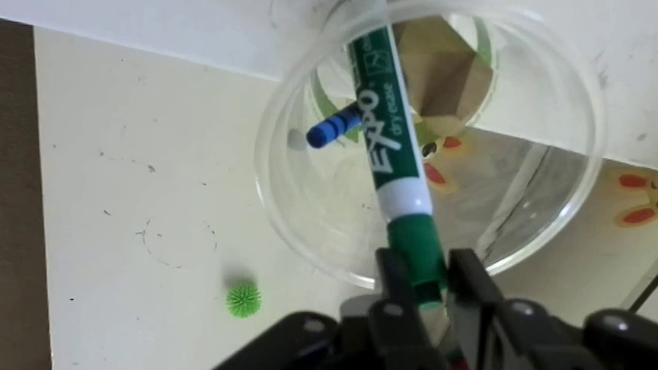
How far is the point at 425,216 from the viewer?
180mm

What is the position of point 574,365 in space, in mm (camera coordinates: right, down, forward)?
(43, 32, 97)

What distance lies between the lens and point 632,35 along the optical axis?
0.250 metres

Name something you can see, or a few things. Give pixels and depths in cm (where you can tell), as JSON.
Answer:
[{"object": "brown faceted block", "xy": [443, 76], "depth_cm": 21.0}, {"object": "blue crayon", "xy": [333, 125]}, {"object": "clear plastic cup", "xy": [264, 186]}, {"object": "green spiky ball", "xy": [243, 301], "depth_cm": 61.2}, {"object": "marker", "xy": [388, 110], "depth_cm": 19.1}]

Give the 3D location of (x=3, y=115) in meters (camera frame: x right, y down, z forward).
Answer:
(-0.851, -0.181, 1.472)

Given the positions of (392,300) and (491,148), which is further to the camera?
(491,148)

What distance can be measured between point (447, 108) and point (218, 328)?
0.523 meters

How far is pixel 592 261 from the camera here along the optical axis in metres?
0.578

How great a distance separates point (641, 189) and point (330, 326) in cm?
49.7

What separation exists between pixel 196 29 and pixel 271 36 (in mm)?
32

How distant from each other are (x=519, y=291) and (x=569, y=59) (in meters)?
0.421

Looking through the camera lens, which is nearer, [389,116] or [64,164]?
[389,116]

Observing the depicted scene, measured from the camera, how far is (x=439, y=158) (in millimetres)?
525

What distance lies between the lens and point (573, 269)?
0.587 m

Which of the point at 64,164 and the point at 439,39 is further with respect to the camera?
the point at 64,164

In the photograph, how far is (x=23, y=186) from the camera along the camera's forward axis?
1.590 metres

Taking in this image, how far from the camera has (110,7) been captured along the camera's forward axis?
23.4cm

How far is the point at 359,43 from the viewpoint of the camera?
204 millimetres
